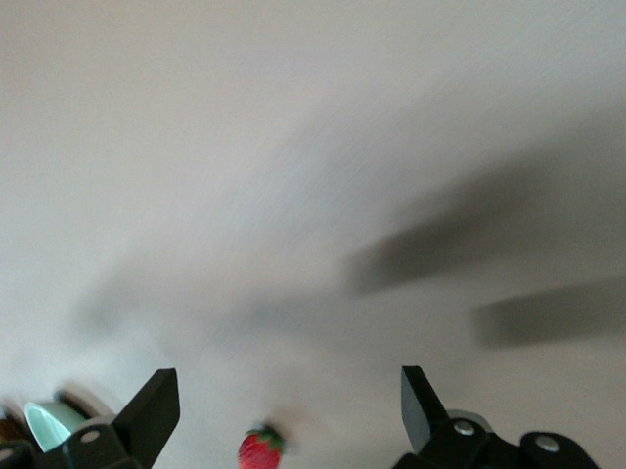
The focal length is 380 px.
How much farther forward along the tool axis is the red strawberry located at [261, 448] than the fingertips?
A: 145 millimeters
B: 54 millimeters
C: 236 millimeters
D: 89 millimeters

D

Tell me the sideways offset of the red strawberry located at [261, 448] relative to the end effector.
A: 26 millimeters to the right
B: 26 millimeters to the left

B

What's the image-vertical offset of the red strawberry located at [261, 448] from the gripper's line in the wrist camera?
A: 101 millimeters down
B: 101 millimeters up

A

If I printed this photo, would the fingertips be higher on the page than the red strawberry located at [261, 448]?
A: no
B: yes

B

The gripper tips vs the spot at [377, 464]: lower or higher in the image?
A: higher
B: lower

A

